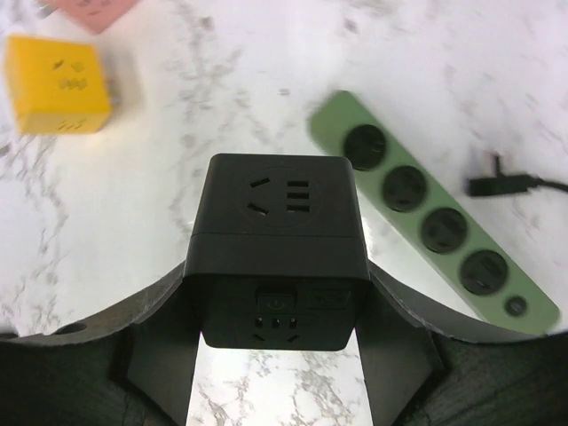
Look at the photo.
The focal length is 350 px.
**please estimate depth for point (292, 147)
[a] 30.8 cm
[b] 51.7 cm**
[a]

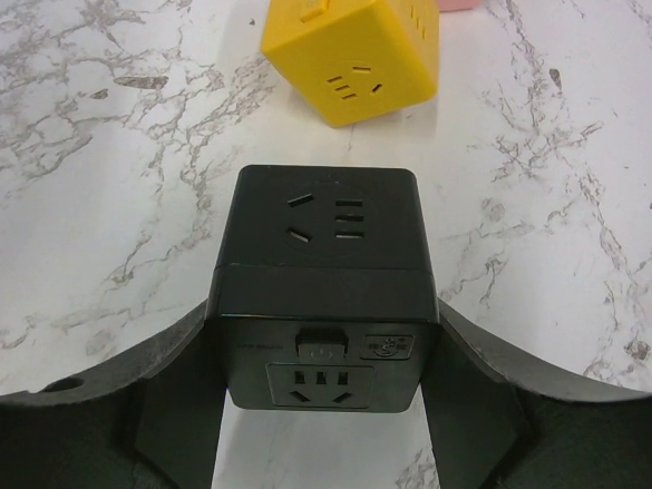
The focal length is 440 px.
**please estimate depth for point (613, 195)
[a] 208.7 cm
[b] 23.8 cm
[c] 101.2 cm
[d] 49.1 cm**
[b]

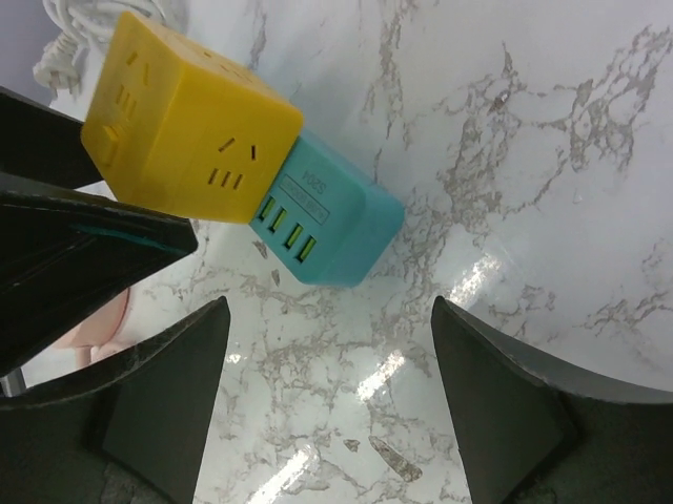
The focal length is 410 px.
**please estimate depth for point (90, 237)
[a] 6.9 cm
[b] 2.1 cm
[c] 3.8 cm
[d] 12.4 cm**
[d]

